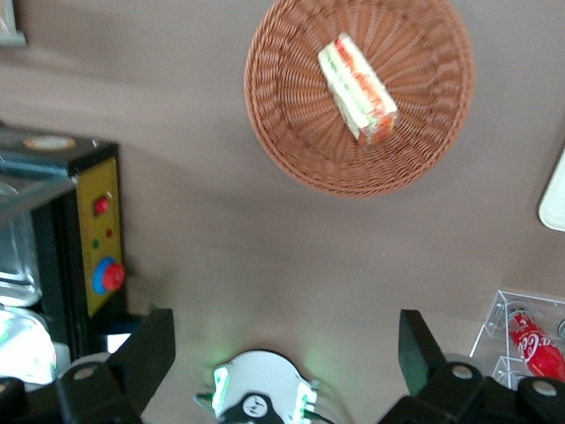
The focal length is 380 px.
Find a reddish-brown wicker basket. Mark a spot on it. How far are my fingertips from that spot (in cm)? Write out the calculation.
Where the fingertips would meet: at (289, 315), depth ≈ 16.3 cm
Reddish-brown wicker basket: at (408, 32), depth ≈ 50.5 cm
Ahead = object depth − fingertip depth = 50.5 − 16.3 = 34.2 cm
Right of the fingertips ≈ 13.2 cm
Down from the fingertips ≈ -26.5 cm
Distance = √(ahead² + right² + down²) = √(34.2² + 13.2² + (-26.5)²) = 45.2 cm
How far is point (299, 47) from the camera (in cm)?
52.2
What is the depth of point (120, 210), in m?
0.637
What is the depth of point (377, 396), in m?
0.745
